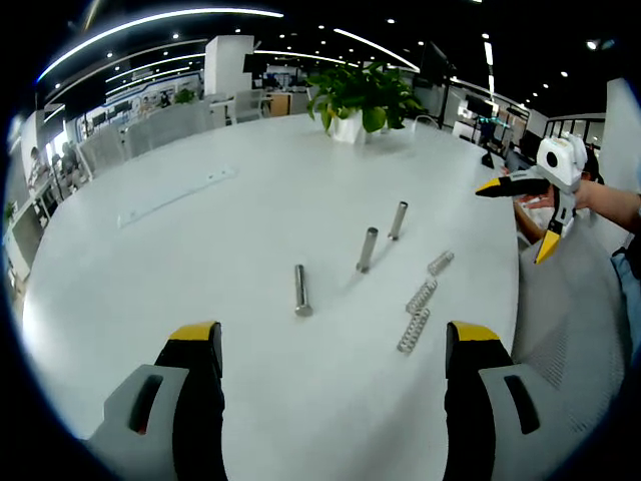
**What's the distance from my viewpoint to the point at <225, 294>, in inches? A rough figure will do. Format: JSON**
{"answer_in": 8}

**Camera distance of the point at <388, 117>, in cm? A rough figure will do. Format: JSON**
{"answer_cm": 62}

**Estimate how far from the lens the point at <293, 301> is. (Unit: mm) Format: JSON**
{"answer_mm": 214}

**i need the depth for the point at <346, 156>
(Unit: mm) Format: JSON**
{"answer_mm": 565}

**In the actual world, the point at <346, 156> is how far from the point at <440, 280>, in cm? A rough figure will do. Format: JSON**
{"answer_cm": 43}

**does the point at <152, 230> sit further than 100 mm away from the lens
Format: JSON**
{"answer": true}

